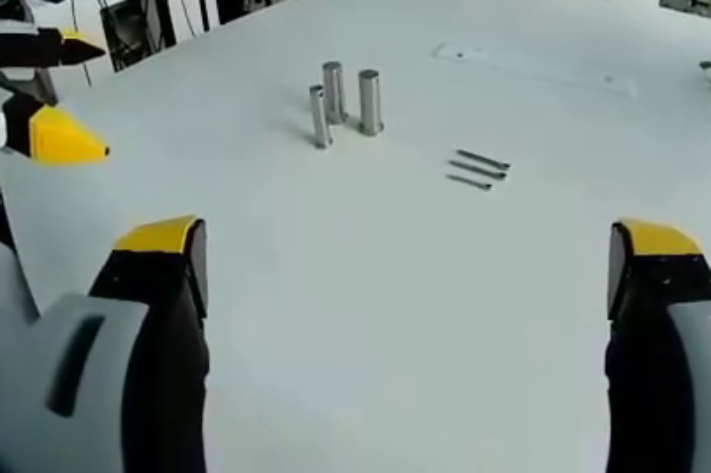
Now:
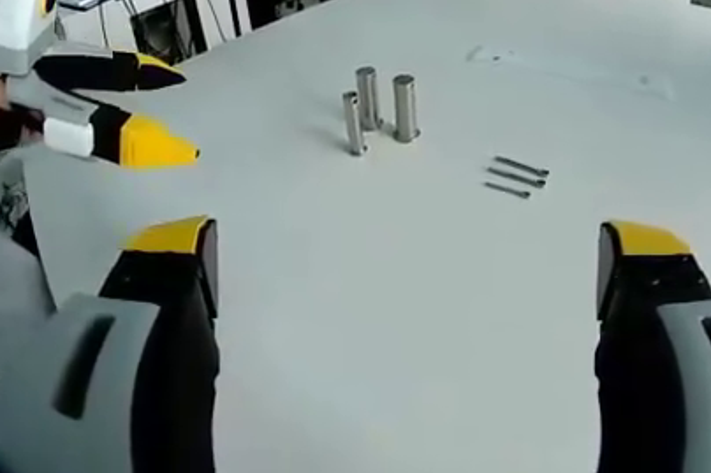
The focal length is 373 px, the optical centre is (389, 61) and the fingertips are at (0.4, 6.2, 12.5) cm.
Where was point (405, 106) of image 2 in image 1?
[370, 100]
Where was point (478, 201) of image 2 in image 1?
[442, 194]
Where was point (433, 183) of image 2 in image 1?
[398, 175]
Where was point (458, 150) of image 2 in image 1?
[422, 144]
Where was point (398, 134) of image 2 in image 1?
[363, 127]
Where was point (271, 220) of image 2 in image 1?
[241, 212]
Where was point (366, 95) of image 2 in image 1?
[332, 89]
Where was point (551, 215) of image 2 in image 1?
[515, 209]
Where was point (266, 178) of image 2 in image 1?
[235, 171]
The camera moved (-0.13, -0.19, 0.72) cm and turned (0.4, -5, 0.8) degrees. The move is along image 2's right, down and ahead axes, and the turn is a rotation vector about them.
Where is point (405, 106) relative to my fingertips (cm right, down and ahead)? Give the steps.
In image 1: (370, 100)
Lens distortion: small
Corrected for the turn = (370, 100) rotated by (-0.4, 5, -0.8) degrees = (403, 103)
Shift in y = 103 − 106 = -3 px, too small to triangulate
Estimated depth ≈ 35.0 cm
Right of the camera = (x − centre x) × depth ÷ focal length = (405 − 389) × 35.0 ÷ 373 = 1.5 cm
Down from the camera = (y − centre y) × depth ÷ focal length = (106 − 61) × 35.0 ÷ 373 = 4.2 cm
Offset = (right, down, depth) − fingertips = (1.5, 4.2, 35.0) − (0.4, 6.2, 12.5) = (1.1, -2.0, 22.5) cm
Would closing now pinch that exact spot? no
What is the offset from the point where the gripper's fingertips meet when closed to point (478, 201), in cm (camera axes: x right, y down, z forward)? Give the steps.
In image 1: (442, 194)
Lens distortion: small
Corrected for the turn = (442, 194) rotated by (-0.4, 5, -0.8) degrees = (478, 198)
Shift in y = 198 − 201 = -3 px, too small to triangulate
Estimated depth ≈ 28.0 cm
Right of the camera ≈ 7.1 cm
Down from the camera ≈ 11.2 cm
Offset = (right, down, depth) − fingertips = (7.1, 11.2, 28.0) − (0.4, 6.2, 12.5) = (6.7, 5.0, 15.5) cm
Would closing now pinch that exact spot? no
